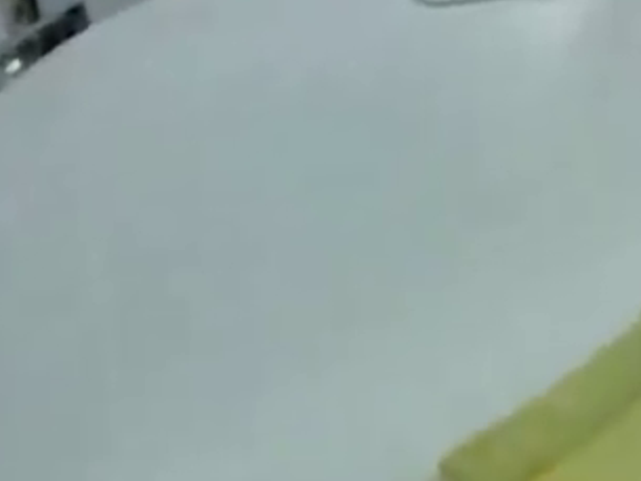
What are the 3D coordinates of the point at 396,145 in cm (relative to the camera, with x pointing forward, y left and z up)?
(22.8, -3.7, 4.9)

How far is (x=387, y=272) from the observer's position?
6.87 inches

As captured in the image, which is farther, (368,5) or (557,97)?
(368,5)

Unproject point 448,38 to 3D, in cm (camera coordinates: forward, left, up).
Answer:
(31.5, -8.7, 16.0)

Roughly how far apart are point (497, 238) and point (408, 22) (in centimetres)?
26.2

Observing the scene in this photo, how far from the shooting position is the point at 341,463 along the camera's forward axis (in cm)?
12.9

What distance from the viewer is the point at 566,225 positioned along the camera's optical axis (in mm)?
169

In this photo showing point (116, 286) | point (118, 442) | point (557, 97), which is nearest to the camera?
point (118, 442)

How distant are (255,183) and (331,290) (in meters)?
0.09

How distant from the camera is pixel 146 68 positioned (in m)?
0.43

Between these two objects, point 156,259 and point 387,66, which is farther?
point 387,66

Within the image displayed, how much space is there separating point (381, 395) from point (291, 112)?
19.3cm

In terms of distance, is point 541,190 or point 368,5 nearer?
point 541,190

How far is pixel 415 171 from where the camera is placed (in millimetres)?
211

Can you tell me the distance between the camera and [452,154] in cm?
21.4

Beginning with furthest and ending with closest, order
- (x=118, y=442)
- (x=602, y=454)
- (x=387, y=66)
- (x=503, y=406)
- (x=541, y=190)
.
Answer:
(x=387, y=66), (x=541, y=190), (x=118, y=442), (x=503, y=406), (x=602, y=454)

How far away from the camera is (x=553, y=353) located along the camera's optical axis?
0.13 metres

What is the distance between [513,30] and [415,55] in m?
0.09

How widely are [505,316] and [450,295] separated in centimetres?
2.2

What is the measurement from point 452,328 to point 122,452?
13.9cm

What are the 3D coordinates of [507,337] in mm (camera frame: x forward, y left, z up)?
(142, -64, -33)

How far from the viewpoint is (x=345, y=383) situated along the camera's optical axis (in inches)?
5.80

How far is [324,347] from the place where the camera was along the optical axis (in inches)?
6.26
